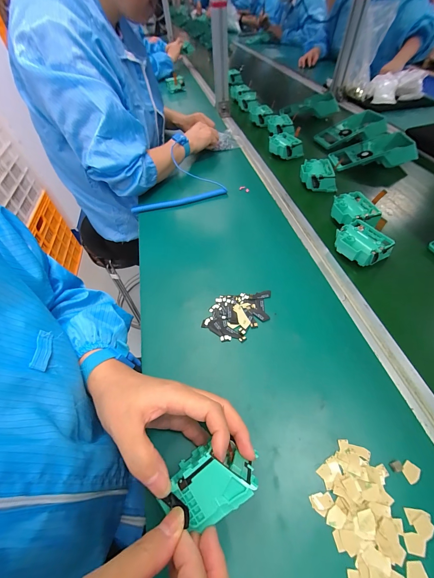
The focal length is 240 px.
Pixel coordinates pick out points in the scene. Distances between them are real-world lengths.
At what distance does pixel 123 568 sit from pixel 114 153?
555 millimetres

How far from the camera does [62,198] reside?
1.273 m

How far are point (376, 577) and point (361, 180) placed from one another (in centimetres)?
68.8

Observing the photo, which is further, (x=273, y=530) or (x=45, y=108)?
(x=45, y=108)

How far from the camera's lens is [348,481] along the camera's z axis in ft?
0.756

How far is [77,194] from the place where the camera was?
2.047 feet

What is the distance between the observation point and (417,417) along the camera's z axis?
10.40 inches

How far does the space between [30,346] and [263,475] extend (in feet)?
0.839

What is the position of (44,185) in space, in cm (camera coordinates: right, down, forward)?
(-87.4, -52.5, 121.8)

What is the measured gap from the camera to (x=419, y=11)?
110.3 centimetres

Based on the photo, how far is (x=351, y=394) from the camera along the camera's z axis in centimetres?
28.3

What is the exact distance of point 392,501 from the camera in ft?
0.728

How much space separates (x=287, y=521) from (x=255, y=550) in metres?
0.037

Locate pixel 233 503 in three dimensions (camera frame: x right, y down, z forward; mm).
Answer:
(12, 157, 172)

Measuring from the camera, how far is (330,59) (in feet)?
4.785

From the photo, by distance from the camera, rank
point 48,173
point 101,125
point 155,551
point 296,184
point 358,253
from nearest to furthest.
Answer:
point 155,551 < point 358,253 < point 101,125 < point 296,184 < point 48,173

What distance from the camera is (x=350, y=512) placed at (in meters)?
0.218

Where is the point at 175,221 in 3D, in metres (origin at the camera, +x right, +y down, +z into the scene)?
(-0.092, -0.150, 0.534)

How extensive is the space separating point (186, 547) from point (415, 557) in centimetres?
20.6

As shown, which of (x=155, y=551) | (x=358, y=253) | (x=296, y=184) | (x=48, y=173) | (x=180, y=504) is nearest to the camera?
(x=155, y=551)

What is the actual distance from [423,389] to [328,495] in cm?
16.7

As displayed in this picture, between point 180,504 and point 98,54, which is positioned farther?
point 98,54

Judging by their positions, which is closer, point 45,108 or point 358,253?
point 358,253
